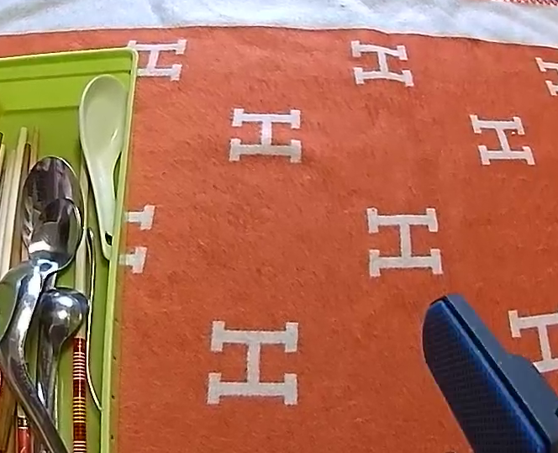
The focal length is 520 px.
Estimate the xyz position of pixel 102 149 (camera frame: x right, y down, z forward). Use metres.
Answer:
(-0.110, -0.047, 0.306)

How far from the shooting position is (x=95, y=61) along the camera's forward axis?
0.307 metres

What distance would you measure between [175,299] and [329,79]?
0.638ft

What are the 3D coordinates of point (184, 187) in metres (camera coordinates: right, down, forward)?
(-0.058, -0.023, 0.312)

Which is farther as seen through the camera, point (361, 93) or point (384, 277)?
point (361, 93)

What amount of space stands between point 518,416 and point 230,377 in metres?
0.198

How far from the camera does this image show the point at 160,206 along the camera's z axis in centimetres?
30.5

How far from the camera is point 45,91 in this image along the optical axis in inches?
12.56

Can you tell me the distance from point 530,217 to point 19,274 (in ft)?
1.039

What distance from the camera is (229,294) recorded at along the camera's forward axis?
282 millimetres

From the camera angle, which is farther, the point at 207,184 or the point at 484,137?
the point at 484,137

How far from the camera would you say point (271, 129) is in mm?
338

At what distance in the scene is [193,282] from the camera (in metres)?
0.284

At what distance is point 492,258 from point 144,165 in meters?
0.227

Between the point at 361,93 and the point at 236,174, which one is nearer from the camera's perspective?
the point at 236,174

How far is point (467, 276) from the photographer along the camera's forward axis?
0.298 metres

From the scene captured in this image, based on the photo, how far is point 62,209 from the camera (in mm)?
271

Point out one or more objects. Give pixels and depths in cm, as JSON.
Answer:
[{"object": "pale ceramic spoon", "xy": [102, 107], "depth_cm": 30.7}, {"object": "orange blanket", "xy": [333, 165], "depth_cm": 32.9}, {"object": "lime-green utensil tray", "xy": [47, 78], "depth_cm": 31.1}]
